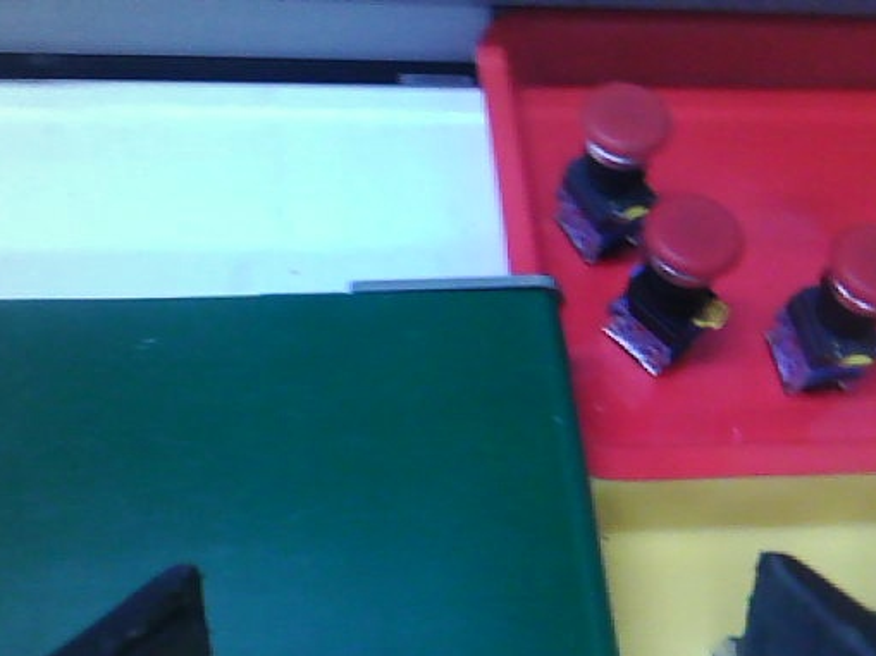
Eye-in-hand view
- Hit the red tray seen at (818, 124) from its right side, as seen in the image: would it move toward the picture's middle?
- Yes.
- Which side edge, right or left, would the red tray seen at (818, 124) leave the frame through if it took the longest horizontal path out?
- Left.
